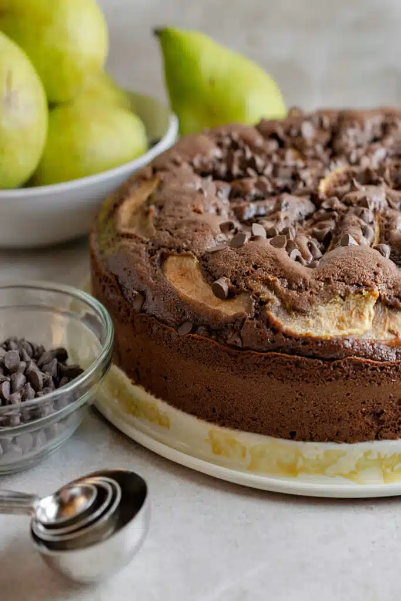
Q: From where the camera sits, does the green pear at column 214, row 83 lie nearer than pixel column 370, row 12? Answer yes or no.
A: yes
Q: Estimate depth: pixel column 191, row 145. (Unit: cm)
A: I'd estimate 57.2 centimeters.
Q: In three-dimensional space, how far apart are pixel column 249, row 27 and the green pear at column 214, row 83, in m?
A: Somewhere around 0.146 meters.
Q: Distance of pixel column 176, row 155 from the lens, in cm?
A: About 56.4 centimeters from the camera.
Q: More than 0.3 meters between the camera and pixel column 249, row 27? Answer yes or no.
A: yes
